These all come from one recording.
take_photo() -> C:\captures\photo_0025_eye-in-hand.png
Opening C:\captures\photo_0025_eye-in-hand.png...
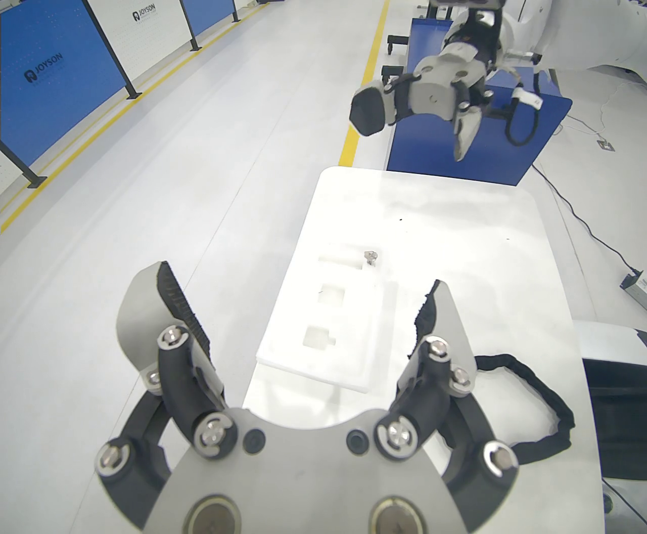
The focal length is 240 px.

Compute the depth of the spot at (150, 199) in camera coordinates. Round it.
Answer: 5 ft
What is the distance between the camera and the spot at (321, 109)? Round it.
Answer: 7 ft
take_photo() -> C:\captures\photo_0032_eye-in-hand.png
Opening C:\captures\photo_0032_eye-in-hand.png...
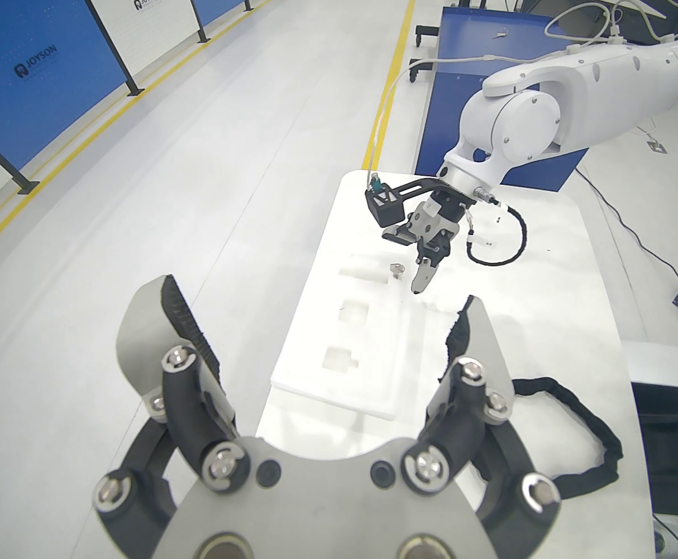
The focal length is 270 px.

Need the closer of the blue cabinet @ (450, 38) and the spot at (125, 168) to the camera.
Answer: the blue cabinet @ (450, 38)
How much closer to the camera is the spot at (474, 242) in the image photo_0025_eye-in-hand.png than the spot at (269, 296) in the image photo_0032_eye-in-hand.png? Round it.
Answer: 2 ft
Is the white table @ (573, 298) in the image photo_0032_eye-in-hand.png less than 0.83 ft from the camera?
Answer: no
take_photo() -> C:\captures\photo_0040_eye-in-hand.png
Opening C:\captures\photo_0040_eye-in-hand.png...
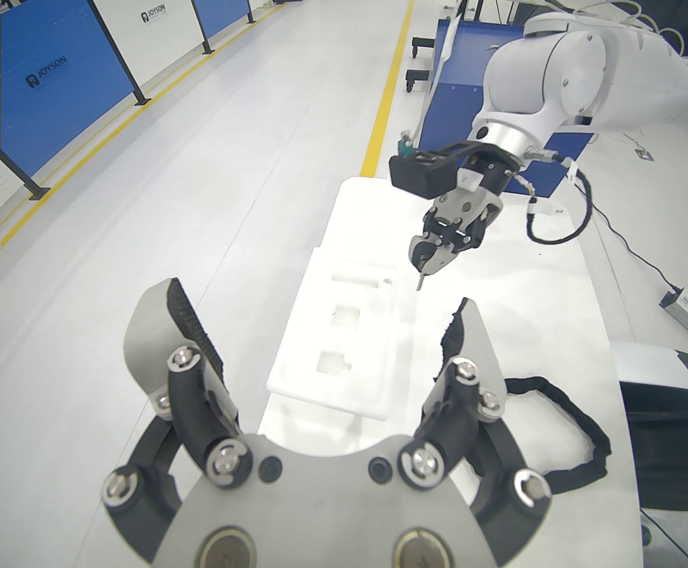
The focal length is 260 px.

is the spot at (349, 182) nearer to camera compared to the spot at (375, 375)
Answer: no
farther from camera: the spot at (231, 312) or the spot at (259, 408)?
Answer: the spot at (231, 312)
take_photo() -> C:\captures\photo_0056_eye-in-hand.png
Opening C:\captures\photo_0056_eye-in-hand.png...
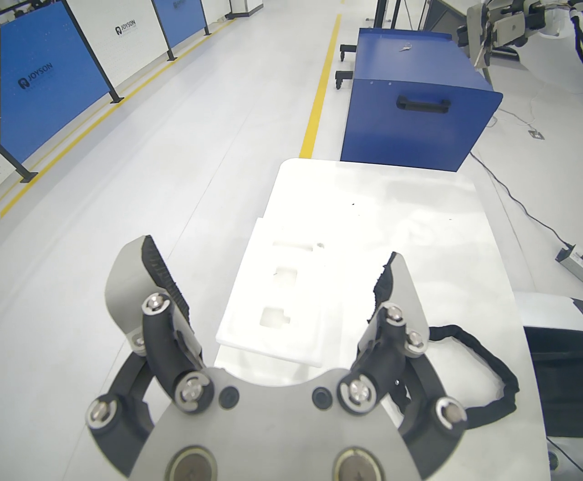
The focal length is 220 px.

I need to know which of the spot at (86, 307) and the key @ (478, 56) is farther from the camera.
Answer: the spot at (86, 307)
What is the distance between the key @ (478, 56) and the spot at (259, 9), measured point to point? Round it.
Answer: 23 ft
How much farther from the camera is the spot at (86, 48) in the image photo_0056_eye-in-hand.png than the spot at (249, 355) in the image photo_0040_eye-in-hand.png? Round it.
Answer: 3 ft
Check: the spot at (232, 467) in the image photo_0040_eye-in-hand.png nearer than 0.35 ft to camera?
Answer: yes
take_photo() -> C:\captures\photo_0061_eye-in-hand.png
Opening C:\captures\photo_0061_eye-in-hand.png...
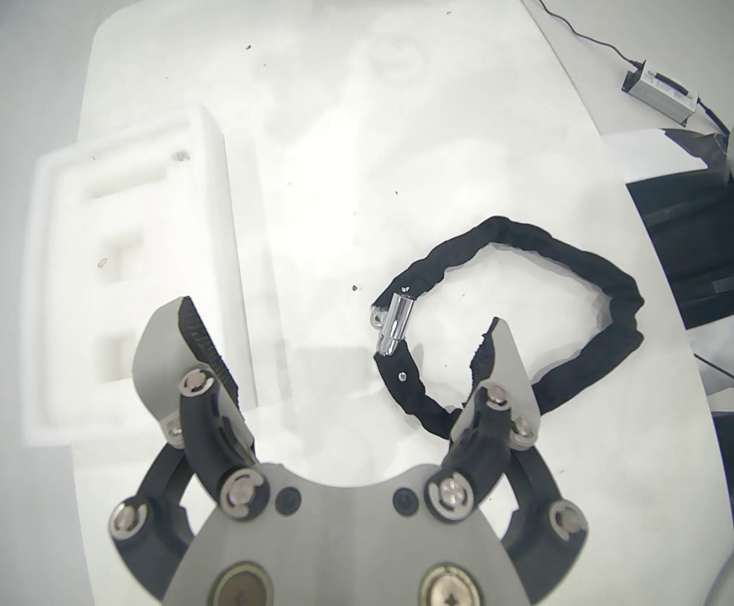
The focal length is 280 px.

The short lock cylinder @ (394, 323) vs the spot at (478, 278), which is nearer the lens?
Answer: the short lock cylinder @ (394, 323)
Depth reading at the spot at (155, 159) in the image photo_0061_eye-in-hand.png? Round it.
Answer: 1 ft
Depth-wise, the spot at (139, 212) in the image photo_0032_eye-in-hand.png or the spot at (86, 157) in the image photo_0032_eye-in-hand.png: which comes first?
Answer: the spot at (139, 212) in the image photo_0032_eye-in-hand.png
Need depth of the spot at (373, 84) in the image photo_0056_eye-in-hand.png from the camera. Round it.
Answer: 2 ft
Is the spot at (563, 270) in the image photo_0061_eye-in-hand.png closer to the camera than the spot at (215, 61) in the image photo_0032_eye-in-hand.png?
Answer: yes
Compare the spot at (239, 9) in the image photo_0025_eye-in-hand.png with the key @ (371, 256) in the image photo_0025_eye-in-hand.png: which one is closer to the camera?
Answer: the key @ (371, 256) in the image photo_0025_eye-in-hand.png
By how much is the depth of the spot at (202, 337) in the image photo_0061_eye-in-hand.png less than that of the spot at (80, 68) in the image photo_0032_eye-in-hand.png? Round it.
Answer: 6 ft
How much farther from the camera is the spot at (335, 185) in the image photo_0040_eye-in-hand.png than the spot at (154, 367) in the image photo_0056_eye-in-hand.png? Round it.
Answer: 5 ft
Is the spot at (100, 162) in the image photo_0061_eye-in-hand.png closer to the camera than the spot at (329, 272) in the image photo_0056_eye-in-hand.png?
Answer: yes
